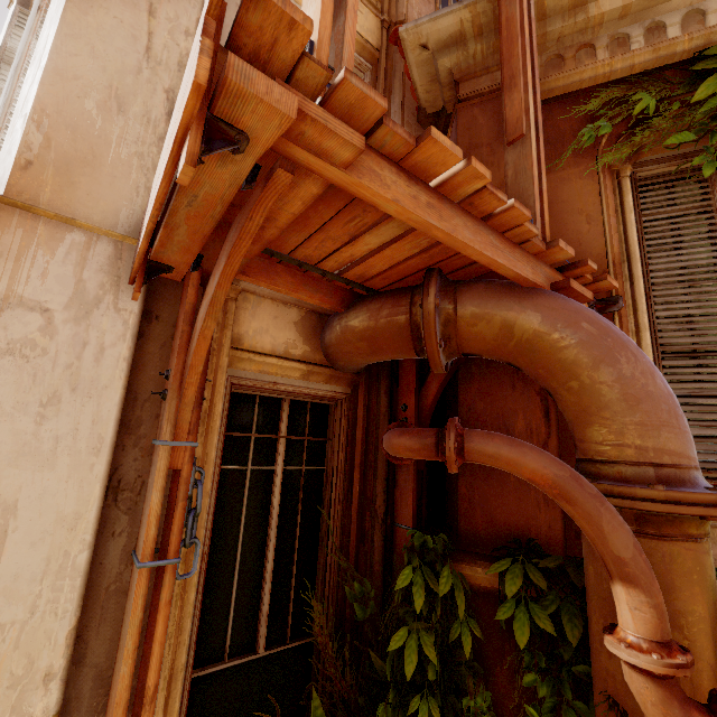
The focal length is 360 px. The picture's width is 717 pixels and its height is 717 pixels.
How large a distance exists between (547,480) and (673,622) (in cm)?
82

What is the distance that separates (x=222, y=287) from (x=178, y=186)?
491 millimetres

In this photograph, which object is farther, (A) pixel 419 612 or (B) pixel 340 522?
(B) pixel 340 522

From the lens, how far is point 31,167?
1.88m

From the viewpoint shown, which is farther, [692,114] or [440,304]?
[692,114]

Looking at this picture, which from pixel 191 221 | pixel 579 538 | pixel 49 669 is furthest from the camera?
pixel 579 538

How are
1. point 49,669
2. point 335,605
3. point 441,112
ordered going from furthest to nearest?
point 441,112 → point 335,605 → point 49,669

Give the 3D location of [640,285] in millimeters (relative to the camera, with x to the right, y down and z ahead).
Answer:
(2212, -576, 2814)

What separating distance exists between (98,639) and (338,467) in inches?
73.8

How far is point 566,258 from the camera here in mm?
2145

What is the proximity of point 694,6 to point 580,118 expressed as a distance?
1.00 metres

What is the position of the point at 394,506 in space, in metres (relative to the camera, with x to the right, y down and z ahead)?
(0.31, 1.25, 3.01)

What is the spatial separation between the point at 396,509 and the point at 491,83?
12.9ft

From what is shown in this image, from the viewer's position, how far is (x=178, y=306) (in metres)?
2.33

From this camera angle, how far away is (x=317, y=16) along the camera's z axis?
136 centimetres

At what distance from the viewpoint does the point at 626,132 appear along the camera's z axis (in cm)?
305

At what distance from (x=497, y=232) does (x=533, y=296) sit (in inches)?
17.6

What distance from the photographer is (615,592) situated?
138 cm

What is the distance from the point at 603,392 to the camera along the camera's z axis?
182cm

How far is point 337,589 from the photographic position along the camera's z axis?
2996mm

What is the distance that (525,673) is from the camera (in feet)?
6.62

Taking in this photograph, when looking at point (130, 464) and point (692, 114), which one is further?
point (692, 114)

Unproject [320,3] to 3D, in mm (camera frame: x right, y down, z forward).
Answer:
(-142, -1345, 1359)
